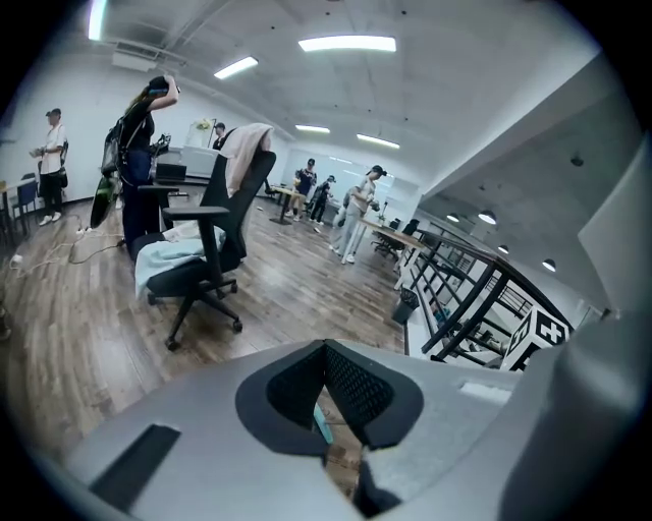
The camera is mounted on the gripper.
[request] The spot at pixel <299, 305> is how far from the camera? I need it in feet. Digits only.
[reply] 4.1
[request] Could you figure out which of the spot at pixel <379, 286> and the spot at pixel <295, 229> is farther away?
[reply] spot at pixel <295, 229>
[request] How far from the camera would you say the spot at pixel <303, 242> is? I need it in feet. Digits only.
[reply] 8.7
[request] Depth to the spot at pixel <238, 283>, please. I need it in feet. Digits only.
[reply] 4.0
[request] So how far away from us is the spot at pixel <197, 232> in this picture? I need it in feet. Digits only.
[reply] 2.1
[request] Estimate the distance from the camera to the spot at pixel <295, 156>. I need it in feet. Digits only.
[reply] 17.5
